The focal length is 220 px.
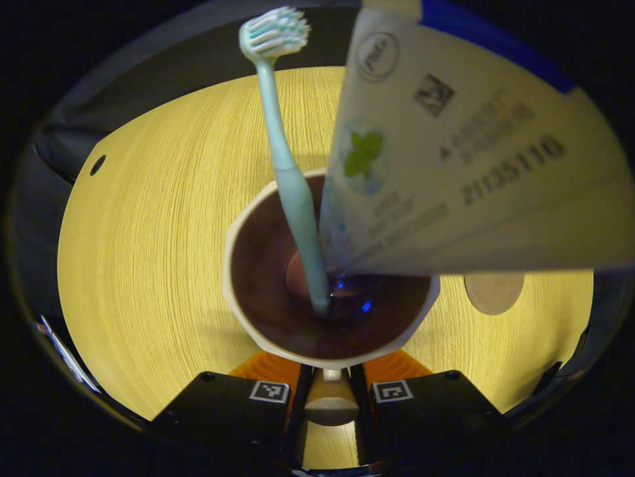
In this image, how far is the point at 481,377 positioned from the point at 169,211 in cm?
45.9

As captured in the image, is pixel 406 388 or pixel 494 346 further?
pixel 494 346

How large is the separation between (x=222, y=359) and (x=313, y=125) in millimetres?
345

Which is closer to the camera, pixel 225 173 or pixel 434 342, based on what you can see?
pixel 434 342

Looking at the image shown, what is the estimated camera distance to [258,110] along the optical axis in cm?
28.1

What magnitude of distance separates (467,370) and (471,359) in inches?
0.61

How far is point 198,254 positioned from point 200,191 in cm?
9.1

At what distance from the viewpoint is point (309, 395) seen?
66 mm

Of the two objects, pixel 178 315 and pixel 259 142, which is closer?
pixel 178 315

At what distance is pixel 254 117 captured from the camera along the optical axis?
274 mm

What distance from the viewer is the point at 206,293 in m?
0.193

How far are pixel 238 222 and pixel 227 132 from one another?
10.42 inches

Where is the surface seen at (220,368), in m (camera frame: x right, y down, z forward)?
(-0.107, 0.155, 0.167)

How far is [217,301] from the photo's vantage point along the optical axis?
191mm

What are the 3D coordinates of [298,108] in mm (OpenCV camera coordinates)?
(-34, -234, 276)

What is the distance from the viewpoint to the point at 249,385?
6.4 centimetres

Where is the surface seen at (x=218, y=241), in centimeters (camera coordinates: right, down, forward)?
(-10.7, 0.3, 21.0)

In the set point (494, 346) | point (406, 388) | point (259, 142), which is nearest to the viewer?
point (406, 388)

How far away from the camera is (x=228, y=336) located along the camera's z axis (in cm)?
18.0

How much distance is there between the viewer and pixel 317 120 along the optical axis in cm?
26.2

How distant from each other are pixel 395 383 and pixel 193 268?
0.220 m

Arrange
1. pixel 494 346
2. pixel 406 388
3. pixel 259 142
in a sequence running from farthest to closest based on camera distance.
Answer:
pixel 259 142 > pixel 494 346 > pixel 406 388

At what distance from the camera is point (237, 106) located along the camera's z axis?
28.9cm
